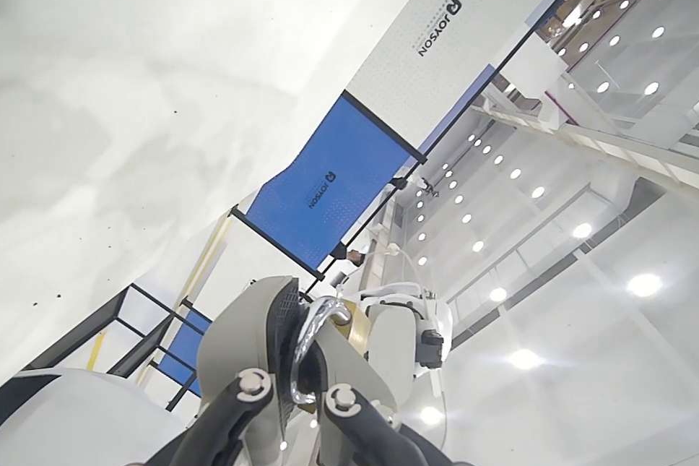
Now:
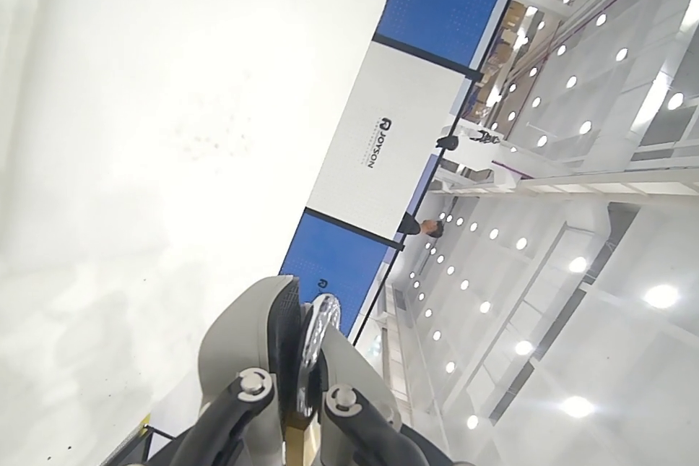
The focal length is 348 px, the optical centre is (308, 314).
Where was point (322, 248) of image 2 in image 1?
[340, 137]
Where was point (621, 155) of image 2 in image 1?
[672, 132]
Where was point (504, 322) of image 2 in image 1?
[490, 266]
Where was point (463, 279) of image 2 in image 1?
[467, 212]
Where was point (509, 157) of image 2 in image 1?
[564, 93]
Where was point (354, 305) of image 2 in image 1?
[355, 208]
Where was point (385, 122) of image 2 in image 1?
[455, 4]
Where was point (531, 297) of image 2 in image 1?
[524, 248]
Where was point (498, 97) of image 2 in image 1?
[578, 20]
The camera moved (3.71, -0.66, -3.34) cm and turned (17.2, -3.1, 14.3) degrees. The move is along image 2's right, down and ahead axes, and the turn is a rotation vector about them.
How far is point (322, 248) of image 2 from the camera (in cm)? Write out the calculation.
Match in image 1: (340, 137)
Lens distortion: small
Corrected for the turn = (340, 137) rotated by (-17.2, 3.1, -14.3) degrees = (327, 249)
Parallax in x = 327 - 322 = 5 px, too small to triangulate
Depth ≈ 318.0 cm
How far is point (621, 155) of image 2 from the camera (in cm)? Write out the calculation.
Match in image 1: (672, 132)
Lens distortion: too large to triangulate
Depth ≈ 675.9 cm
